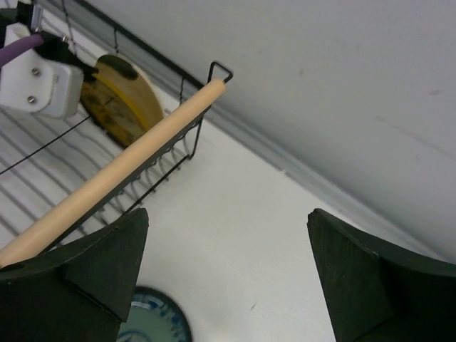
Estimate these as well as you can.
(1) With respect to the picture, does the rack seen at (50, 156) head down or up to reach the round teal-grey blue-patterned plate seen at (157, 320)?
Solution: down
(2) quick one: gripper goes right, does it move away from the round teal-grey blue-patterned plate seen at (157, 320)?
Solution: Yes.
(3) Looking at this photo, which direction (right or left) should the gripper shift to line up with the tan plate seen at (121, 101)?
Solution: left
